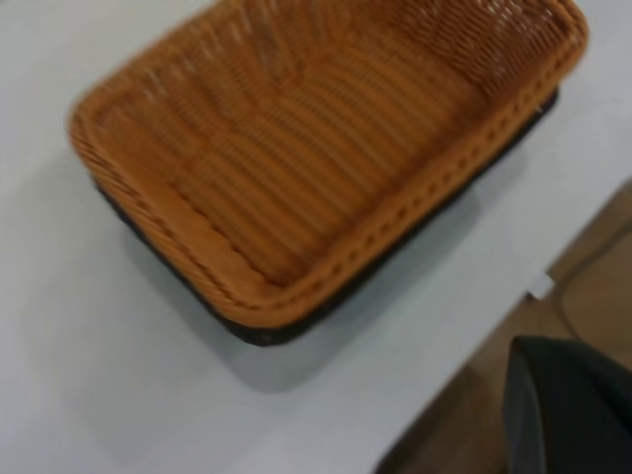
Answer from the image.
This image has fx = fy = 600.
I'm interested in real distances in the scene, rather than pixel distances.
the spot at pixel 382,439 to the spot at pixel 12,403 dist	232 mm.
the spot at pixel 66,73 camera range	477 mm.
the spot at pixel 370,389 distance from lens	390 mm.
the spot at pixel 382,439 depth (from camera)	379 mm.
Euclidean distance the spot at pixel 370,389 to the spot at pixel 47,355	209 mm.
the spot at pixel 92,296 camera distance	407 mm.
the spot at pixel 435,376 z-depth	395 mm.
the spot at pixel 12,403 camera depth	381 mm.
